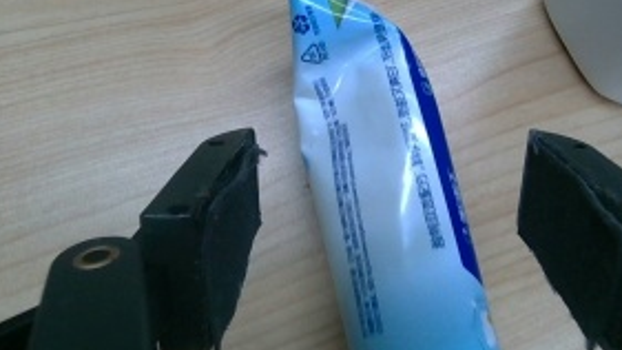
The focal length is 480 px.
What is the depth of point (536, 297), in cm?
16.1
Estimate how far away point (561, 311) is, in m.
0.160
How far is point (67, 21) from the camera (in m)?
0.195
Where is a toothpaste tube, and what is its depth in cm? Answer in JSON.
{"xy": [372, 142], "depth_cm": 14.8}
